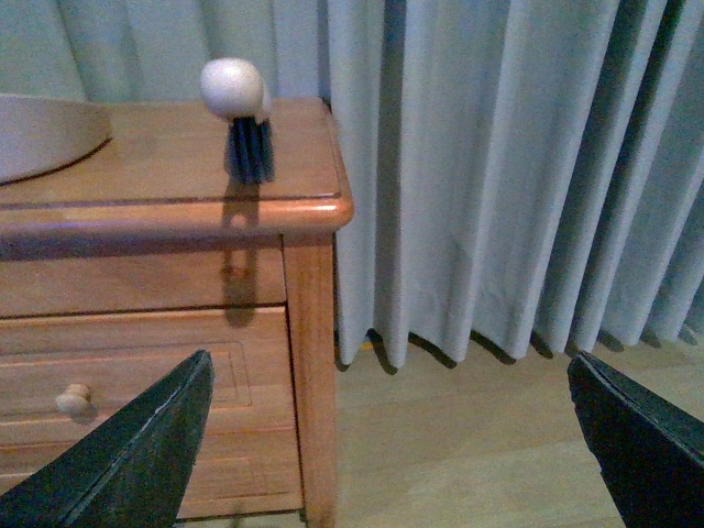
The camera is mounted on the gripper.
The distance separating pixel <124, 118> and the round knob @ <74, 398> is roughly 35.1 cm.
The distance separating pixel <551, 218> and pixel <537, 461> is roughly 41.5 cm.
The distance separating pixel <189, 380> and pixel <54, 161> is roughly 37.3 cm.
